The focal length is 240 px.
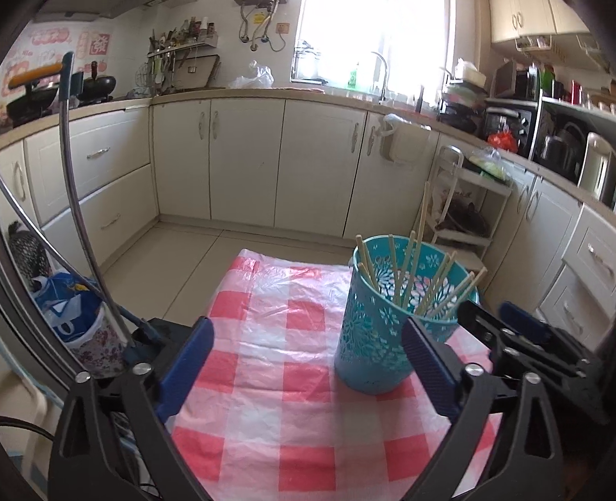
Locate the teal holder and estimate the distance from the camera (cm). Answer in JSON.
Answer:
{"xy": [379, 318], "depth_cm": 18.3}

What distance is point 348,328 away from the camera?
9.07 inches

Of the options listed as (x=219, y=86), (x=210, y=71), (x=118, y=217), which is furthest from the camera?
(x=219, y=86)

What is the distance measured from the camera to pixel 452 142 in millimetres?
941

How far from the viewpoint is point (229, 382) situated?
23.9 centimetres

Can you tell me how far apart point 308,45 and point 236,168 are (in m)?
1.014

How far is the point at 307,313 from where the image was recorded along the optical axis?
353 mm

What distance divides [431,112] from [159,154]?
174.9 cm

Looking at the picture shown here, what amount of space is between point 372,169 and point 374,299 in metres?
1.015

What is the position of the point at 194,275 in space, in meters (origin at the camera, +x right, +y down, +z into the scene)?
(-0.518, 0.115, 1.009)

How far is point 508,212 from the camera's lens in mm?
839

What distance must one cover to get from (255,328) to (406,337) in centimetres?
24.6

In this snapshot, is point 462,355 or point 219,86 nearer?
point 462,355

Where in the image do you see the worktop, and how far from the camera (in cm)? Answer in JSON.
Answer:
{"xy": [269, 349], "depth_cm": 28.9}

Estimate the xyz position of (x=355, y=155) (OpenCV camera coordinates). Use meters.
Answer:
(0.221, -0.442, 1.042)

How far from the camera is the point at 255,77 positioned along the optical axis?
1.000 metres

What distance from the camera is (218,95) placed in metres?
0.913

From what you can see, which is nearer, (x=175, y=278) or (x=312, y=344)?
(x=312, y=344)

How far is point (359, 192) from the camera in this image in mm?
1140
